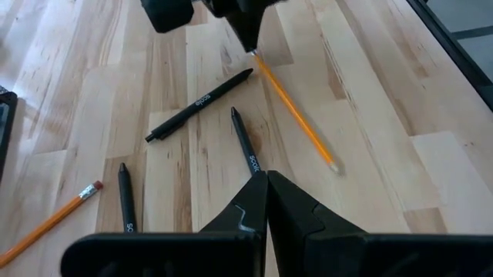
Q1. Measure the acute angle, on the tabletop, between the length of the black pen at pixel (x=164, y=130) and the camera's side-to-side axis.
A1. about 41°

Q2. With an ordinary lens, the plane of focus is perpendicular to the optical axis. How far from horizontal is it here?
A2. about 29°

